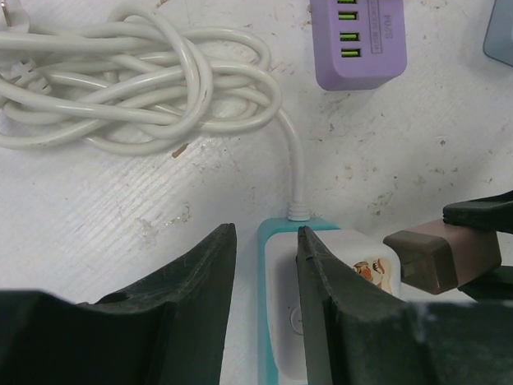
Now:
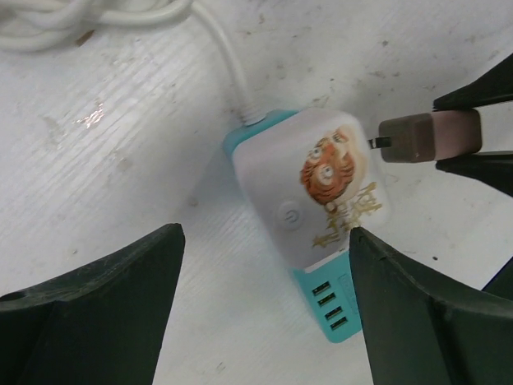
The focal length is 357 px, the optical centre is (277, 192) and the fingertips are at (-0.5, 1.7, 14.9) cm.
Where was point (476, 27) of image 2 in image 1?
out of view
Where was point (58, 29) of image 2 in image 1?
[169, 138]
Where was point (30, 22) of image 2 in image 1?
[144, 131]
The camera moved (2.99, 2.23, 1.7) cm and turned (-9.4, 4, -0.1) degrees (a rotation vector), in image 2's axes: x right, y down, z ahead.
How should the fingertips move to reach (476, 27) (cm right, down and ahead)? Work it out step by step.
In image 1: out of view, so can't triangulate
Depth ≈ 25.6 cm
Right of the camera ≈ 14.5 cm
Down from the camera ≈ -12.0 cm
From the fingertips = (right, down, depth) − fingertips = (14.5, -12.0, 25.6) − (-0.5, 1.7, 14.9) = (15.0, -13.7, 10.7) cm
Would the fingertips close on that exact spot? no
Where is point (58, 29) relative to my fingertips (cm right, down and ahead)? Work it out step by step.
In image 1: (169, 138)
Lens distortion: small
Corrected for the turn = (169, 138) rotated by (9.4, -4, 0.1) degrees = (136, 74)
Shift in x = 136 − 58 = 78 px
Pixels from centre = 136 − 277 = -141 px
Depth = (focal length × move right − pixels from centre × move ahead) ÷ shift = (357 × 2.99 − (-141) × 1.7) ÷ 78 = (1067.43 − (-239.7)) ÷ 78 = 1307.13 ÷ 78 = 16.8 cm
Right of the camera ≈ -10.5 cm
Down from the camera ≈ -7.8 cm
From the fingertips = (right, down, depth) − fingertips = (-10.5, -7.8, 16.8) − (-0.5, 1.7, 14.9) = (-10.0, -9.5, 1.9) cm
Would the fingertips close on that exact spot? no
